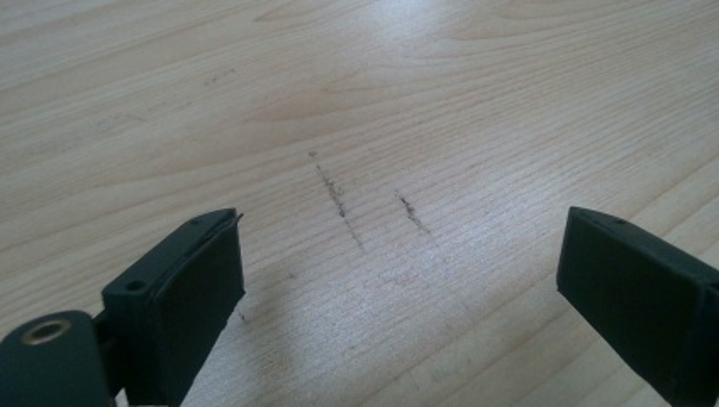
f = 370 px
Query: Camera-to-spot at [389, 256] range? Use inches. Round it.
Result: I'd say 5 inches.
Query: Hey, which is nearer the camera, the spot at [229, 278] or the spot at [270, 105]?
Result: The spot at [229, 278] is nearer the lens.
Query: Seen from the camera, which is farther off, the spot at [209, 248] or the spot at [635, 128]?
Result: The spot at [635, 128], it's more distant.
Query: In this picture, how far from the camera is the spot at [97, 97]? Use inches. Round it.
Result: Around 6 inches.
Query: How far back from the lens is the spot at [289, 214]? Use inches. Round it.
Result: Maybe 5 inches.
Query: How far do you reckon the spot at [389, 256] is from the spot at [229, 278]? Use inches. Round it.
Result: Close to 2 inches.
